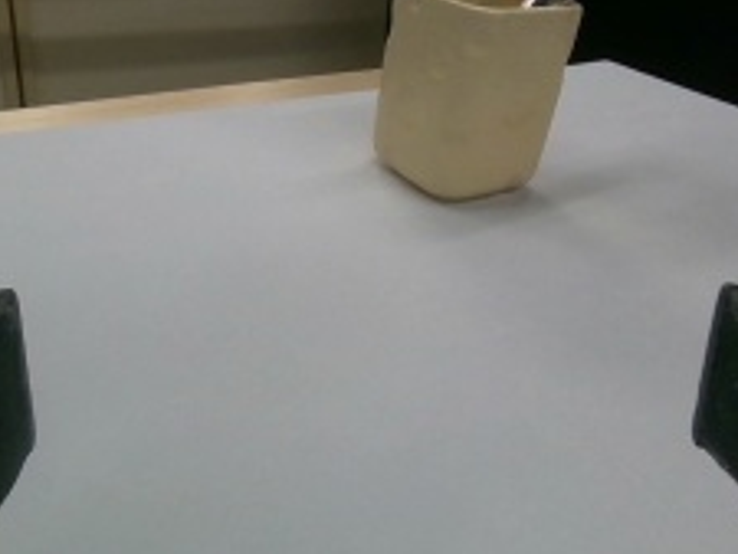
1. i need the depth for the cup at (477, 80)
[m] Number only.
0.370
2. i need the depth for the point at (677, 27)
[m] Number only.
1.111
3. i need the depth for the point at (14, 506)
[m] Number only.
0.199
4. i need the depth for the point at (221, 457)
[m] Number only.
0.229
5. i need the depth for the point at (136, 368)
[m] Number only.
0.257
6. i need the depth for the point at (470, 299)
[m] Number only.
0.331
